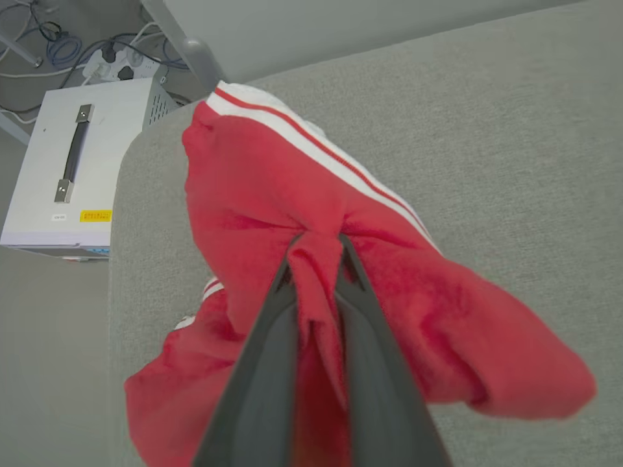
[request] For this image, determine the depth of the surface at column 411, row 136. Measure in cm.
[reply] Approximately 25.6 centimetres
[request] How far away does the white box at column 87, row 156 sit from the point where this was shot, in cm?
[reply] Approximately 56.0 centimetres
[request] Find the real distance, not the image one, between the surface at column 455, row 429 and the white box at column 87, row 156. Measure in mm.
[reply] Approximately 670 millimetres
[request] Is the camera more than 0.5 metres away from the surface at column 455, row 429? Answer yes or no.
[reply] No
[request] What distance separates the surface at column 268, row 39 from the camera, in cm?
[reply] Approximately 50.4 centimetres
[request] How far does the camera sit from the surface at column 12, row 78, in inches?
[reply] Approximately 35.1 inches
